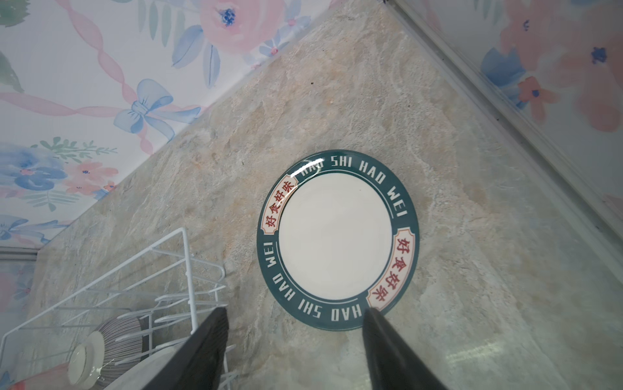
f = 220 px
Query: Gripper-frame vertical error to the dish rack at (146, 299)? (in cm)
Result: 26.2 cm down
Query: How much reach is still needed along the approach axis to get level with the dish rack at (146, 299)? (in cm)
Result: 22.5 cm
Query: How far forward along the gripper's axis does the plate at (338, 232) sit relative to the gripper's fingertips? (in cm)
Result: 16.5 cm
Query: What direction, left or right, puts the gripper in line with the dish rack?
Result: left
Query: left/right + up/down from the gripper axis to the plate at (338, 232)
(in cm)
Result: 5.8 cm right, 7.7 cm down
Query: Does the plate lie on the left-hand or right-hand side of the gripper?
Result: right
